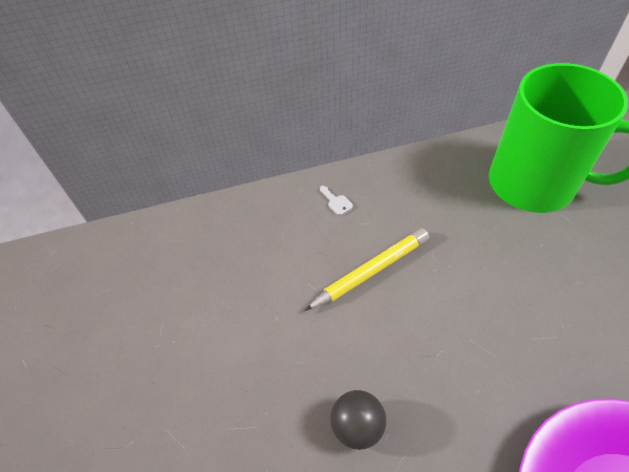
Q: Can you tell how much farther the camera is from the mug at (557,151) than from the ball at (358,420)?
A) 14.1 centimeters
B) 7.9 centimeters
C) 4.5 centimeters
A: B)
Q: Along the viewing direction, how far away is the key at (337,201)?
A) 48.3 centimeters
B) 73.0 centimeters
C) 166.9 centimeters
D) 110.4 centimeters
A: A)
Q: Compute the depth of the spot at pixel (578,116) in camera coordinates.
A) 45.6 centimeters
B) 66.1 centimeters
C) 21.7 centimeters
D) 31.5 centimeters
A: A)
